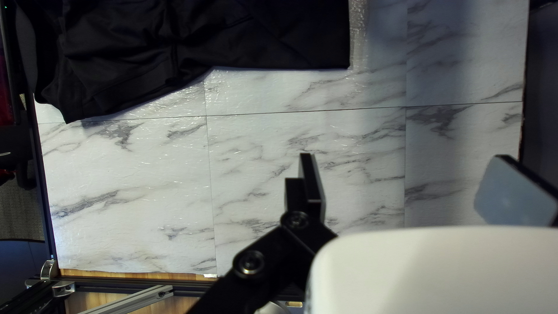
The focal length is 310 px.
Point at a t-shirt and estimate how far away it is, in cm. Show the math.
Pixel: (233, 38)
Opposite edges: (38, 61), (349, 61)
Span in pixels = 349 - 38 = 311 px
True span ≈ 48.6 cm
Distance = focal length * true span / span in pixels = 310 * 48.6 / 311 = 48.4 cm
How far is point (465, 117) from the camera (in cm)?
44.4
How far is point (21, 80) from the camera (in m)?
0.524
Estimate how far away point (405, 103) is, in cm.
45.2
